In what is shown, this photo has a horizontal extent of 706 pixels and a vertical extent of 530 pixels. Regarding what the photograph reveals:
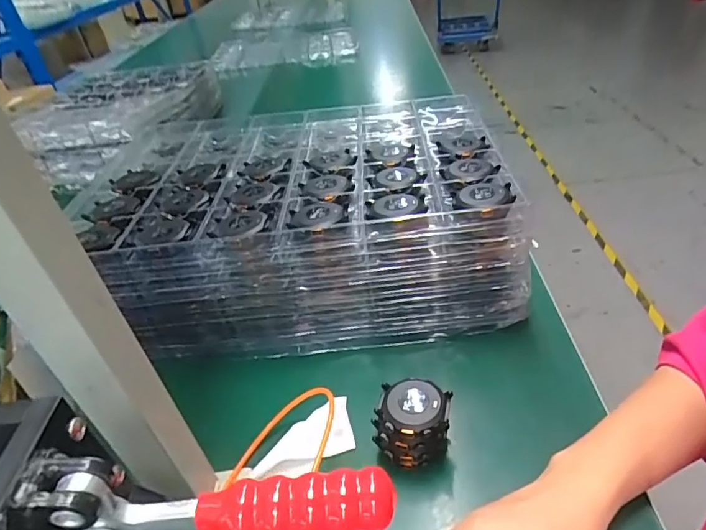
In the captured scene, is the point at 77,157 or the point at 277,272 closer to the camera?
the point at 277,272

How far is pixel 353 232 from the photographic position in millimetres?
413

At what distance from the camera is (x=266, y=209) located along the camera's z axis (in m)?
0.459

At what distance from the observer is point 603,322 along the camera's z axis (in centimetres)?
143.1

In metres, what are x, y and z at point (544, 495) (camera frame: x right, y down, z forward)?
(0.121, 0.145, 0.292)

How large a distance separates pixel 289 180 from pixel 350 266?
137mm

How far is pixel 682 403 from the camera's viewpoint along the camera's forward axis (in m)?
0.335

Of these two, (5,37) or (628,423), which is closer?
(628,423)

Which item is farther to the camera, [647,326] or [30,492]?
[647,326]

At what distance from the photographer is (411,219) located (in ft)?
1.316

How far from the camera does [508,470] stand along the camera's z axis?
1.551ft

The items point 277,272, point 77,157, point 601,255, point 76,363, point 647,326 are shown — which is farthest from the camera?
point 601,255

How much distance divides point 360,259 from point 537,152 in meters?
1.977

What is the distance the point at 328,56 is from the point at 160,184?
3.067 feet

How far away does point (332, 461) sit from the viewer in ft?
1.288

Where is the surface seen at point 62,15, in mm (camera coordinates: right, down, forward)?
(-1293, -1118, 2261)

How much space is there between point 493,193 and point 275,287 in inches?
8.40

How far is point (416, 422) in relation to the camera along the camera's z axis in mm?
345

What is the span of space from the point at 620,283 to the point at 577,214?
16.45 inches

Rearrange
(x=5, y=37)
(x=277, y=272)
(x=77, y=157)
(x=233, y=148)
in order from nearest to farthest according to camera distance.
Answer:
(x=277, y=272) < (x=233, y=148) < (x=77, y=157) < (x=5, y=37)

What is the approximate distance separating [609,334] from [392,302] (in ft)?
3.944

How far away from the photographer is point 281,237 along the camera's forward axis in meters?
0.419

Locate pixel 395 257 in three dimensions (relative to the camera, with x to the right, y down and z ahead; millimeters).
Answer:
(39, -6, 425)
